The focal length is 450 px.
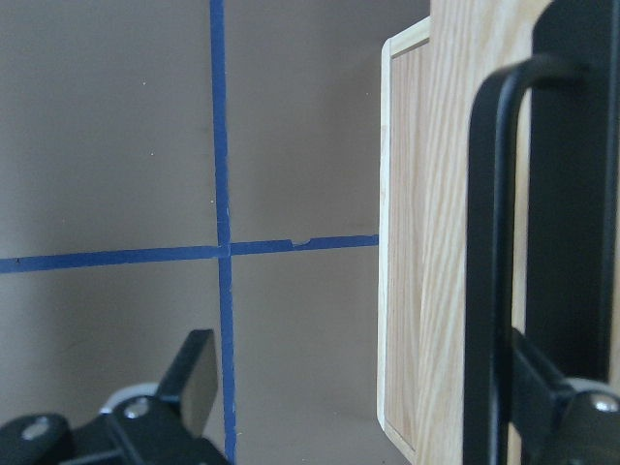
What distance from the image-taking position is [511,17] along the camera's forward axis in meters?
0.200

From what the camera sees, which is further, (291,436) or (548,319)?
(291,436)

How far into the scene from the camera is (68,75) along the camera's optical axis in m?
0.298

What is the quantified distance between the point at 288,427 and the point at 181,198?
213 millimetres

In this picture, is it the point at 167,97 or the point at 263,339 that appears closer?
the point at 167,97

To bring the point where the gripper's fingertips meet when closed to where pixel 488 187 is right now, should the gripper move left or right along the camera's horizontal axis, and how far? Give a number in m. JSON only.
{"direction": "right", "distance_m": 0.036}

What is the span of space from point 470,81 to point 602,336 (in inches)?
5.75

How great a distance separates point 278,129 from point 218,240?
0.097 metres

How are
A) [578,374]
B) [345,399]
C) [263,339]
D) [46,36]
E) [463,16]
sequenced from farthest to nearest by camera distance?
[345,399] → [263,339] → [46,36] → [463,16] → [578,374]

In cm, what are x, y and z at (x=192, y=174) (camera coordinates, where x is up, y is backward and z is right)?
(4.1, -33.2, -9.2)

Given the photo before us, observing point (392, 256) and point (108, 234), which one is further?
point (392, 256)

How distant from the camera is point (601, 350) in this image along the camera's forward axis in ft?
0.426

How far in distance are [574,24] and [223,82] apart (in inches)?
9.75

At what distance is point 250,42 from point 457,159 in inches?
7.17

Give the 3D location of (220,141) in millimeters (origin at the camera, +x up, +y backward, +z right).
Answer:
(66, -335, -72)

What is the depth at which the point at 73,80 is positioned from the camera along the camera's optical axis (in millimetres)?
299

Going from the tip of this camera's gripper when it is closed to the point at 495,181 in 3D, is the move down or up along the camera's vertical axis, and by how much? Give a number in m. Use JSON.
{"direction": "up", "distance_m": 0.052}

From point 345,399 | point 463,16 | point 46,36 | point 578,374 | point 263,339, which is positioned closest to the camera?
point 578,374

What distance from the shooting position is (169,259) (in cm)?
33.5

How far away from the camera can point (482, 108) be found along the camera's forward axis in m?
0.129

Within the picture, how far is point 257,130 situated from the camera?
1.125ft

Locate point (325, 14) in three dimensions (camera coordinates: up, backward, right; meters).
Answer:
(0.166, -0.347, 0.005)

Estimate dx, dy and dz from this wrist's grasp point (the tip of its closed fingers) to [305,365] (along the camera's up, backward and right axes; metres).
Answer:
(-0.075, -0.224, -0.022)

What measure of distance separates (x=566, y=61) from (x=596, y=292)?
0.067 meters

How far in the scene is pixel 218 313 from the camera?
0.353 m

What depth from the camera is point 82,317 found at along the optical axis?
32.2cm

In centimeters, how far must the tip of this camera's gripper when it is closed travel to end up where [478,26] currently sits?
16.7
